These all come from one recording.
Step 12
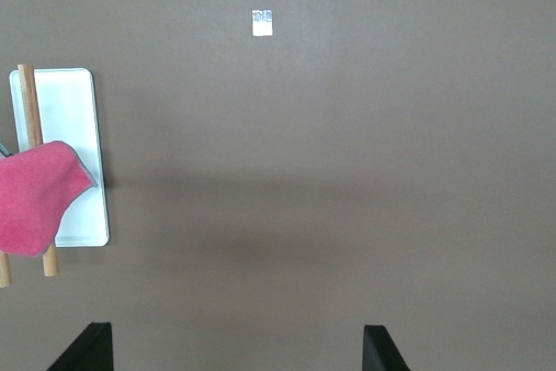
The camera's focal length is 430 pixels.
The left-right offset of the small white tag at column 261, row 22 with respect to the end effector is 0.3 centimeters to the right.
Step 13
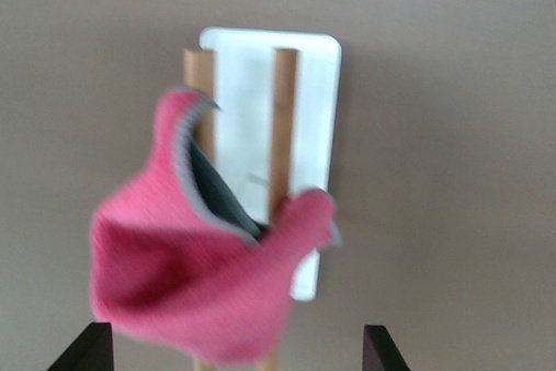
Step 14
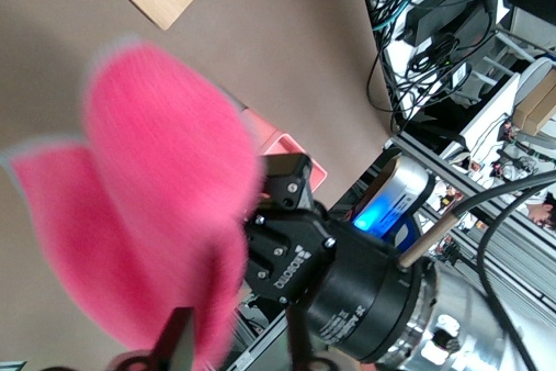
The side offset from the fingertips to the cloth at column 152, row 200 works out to 3.8 centimeters to the left.
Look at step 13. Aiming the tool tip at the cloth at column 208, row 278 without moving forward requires 1.8 centimeters to the left and 0.5 centimeters up.
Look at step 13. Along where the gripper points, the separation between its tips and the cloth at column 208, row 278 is 4.8 centimeters.
